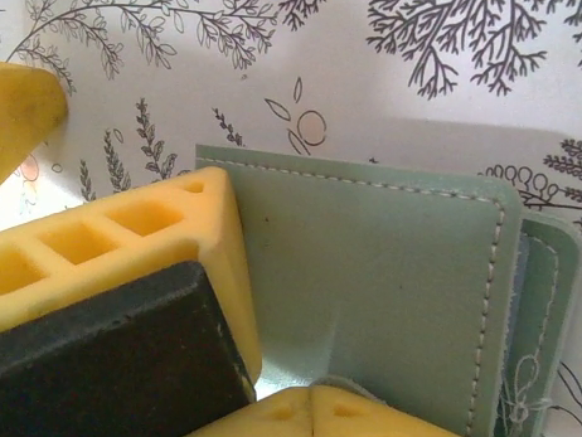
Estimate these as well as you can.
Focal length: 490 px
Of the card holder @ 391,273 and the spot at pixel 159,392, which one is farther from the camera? The more distant is the card holder @ 391,273.
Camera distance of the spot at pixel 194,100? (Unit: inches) Looks like 4.8 inches.
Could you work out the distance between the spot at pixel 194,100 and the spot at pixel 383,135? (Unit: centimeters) Straight line: 5.2 centimeters.
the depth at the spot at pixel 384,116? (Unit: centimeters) It's roughly 9.3 centimeters from the lens.
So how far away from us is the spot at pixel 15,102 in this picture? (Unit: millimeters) It's about 148 millimeters away.
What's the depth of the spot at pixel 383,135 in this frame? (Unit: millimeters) The depth is 94 millimeters.
